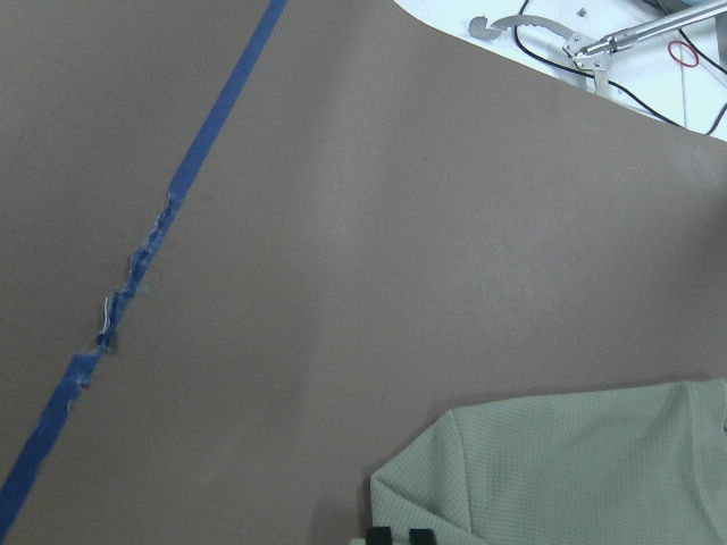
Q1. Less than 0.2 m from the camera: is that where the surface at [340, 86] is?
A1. No

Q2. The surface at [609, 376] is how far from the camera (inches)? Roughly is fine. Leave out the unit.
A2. 11

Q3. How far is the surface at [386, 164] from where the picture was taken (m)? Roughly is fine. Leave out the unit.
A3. 0.31

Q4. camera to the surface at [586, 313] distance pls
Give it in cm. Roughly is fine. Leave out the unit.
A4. 30

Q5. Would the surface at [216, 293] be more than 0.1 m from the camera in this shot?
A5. Yes

